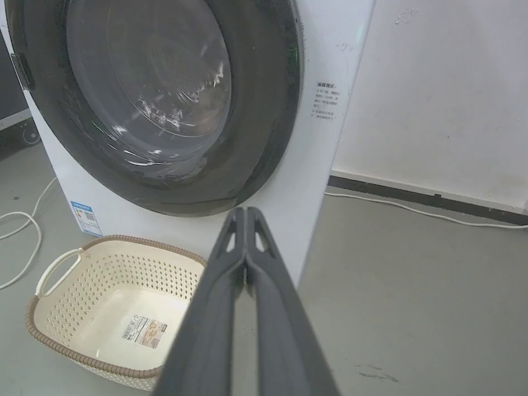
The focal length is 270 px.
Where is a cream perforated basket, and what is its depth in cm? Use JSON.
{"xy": [104, 316], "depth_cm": 59.7}
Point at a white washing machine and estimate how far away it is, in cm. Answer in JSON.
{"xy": [186, 91], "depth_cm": 45.8}
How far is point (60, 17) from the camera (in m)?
0.414
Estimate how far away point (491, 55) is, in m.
0.662
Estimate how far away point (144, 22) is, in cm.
40.8
